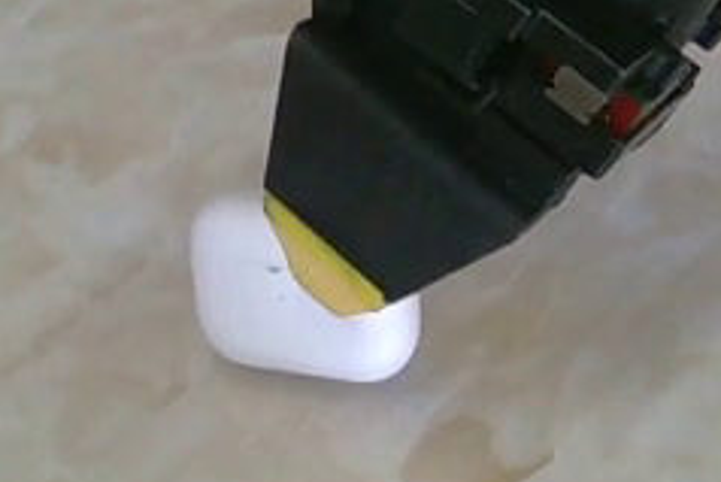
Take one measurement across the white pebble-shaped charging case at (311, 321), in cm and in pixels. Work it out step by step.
Real size ≈ 5.9 cm
Endpoints: (189, 251), (396, 371)
Apparent size = √((396 − 189)² + (371 − 251)²) = 239 px
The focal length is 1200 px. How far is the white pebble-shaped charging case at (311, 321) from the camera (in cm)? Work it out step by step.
Distance = focal length × real size / apparent size = 1200 × 5.9 / 239 = 29.6 cm
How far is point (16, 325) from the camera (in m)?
0.340
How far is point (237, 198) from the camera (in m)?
0.304
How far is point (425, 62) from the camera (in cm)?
22.8
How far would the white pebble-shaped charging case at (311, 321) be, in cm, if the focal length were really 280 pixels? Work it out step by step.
Distance = focal length × real size / apparent size = 280 × 5.9 / 239 = 6.9 cm
